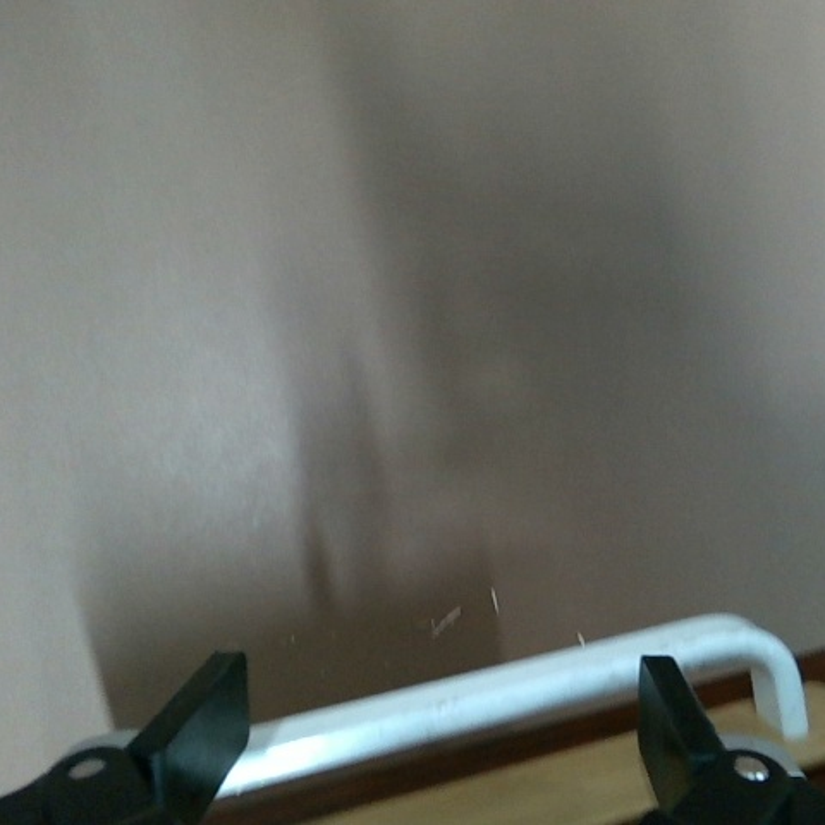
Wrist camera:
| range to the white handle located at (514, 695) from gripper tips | 0.021 m. |
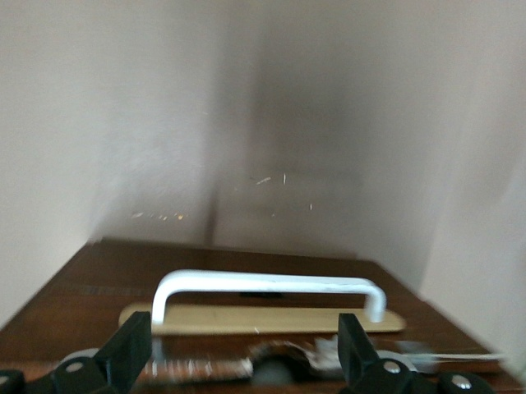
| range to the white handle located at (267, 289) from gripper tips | 0.056 m. |
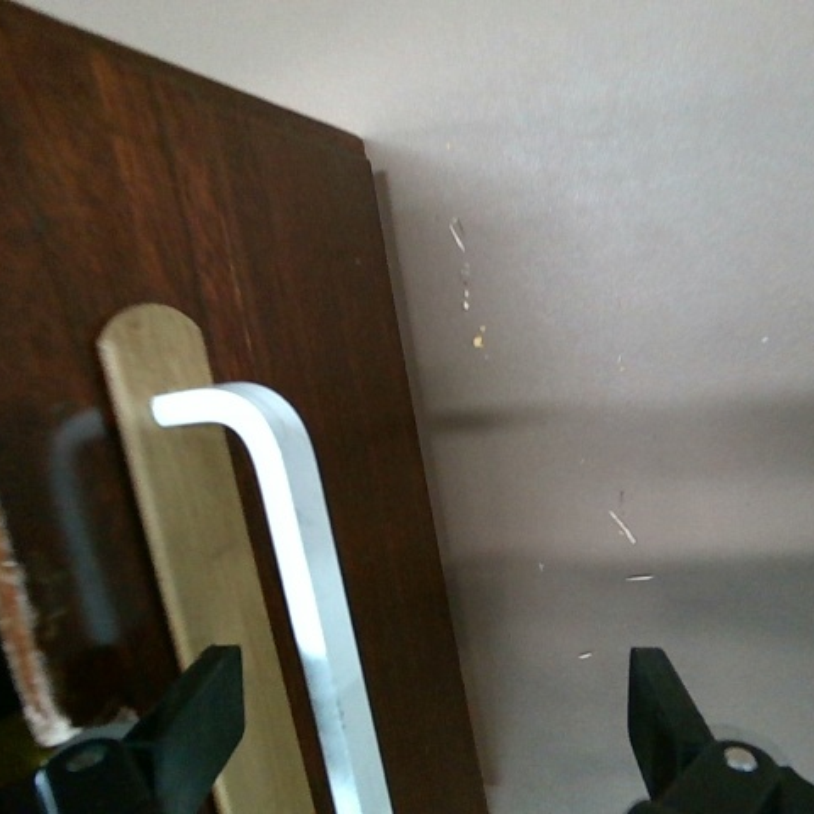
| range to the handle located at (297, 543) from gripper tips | 0.049 m. |
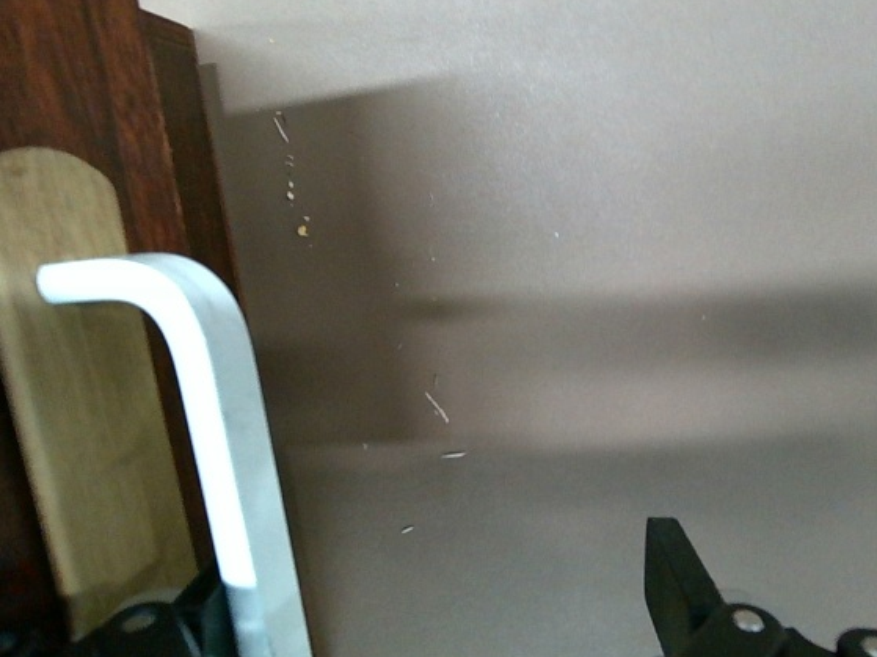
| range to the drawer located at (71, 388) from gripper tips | 0.099 m. |
